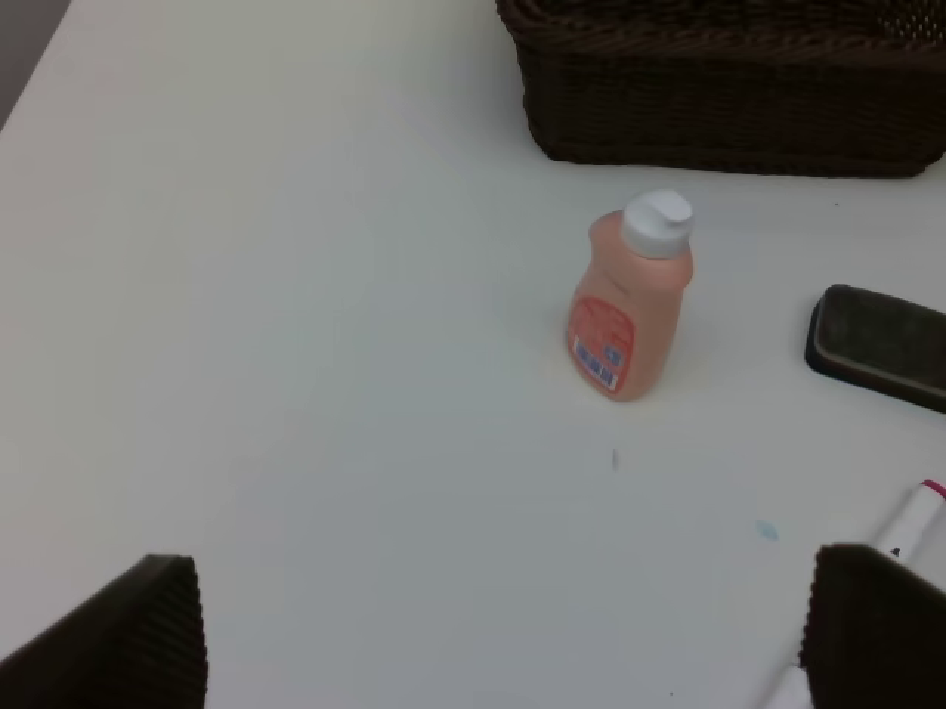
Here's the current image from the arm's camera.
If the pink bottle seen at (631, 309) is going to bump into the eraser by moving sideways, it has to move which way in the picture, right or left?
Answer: right
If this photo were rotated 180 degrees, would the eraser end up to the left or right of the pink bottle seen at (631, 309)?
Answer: left
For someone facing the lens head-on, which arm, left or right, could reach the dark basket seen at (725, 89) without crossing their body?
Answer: left
